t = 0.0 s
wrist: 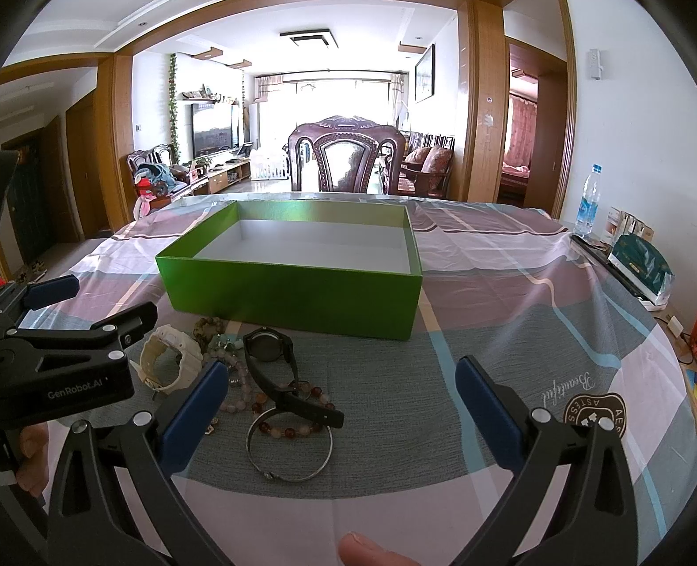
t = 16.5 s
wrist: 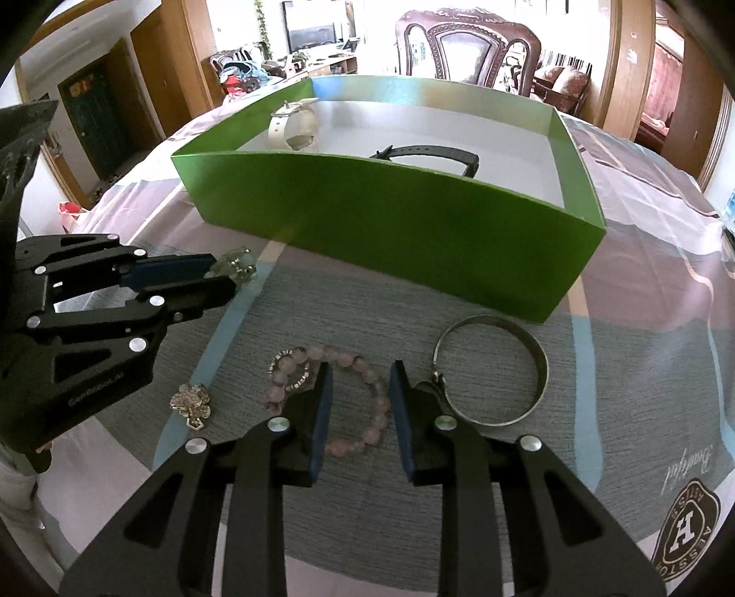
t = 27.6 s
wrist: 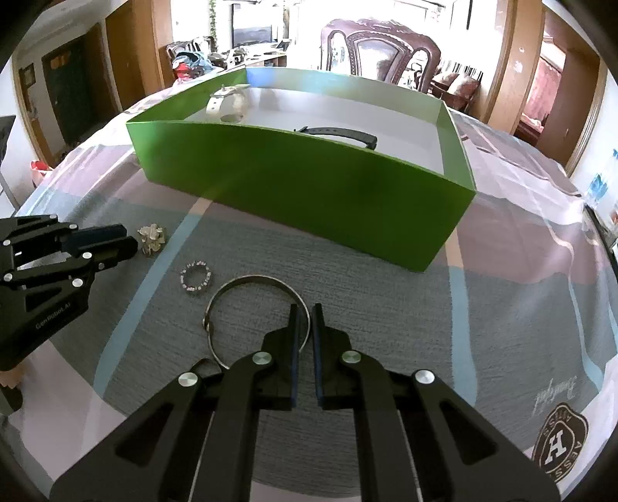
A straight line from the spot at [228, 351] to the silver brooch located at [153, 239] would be ten centimetres long.
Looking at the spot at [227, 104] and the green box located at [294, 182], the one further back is the spot at [227, 104].
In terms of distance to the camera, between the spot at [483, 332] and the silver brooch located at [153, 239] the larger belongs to the silver brooch located at [153, 239].
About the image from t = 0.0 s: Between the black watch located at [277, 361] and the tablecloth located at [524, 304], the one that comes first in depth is the black watch.
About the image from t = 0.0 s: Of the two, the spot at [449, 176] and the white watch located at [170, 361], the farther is the spot at [449, 176].
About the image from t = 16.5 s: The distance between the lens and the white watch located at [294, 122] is twenty-three centimetres.
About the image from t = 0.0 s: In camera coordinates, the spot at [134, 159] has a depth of two hundred twelve centimetres.
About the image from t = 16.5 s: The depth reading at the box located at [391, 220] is thirteen centimetres.
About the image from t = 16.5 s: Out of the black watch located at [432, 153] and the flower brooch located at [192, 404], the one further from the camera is the black watch.
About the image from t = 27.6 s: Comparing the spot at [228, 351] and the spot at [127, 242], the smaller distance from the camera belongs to the spot at [228, 351].
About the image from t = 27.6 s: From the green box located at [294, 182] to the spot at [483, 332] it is sixteen centimetres.
